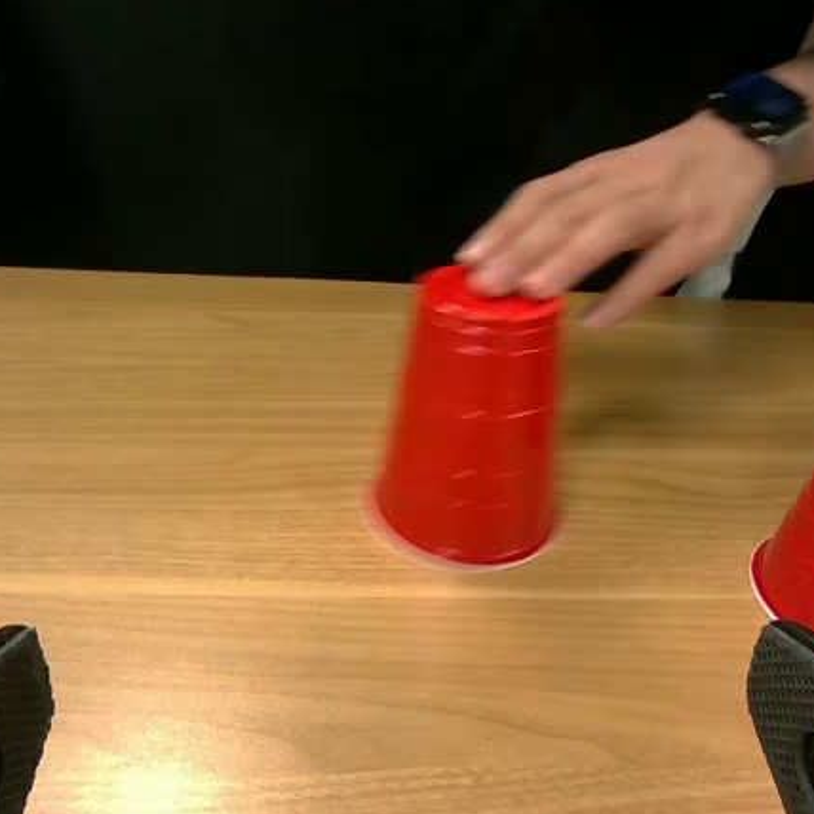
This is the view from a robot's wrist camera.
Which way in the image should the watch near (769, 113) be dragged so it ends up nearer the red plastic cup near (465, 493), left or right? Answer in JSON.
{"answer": "left"}

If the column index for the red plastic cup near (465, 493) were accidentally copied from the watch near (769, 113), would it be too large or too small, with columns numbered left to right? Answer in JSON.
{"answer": "too large"}

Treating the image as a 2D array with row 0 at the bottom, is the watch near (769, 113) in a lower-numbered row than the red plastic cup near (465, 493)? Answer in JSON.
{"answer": "no"}

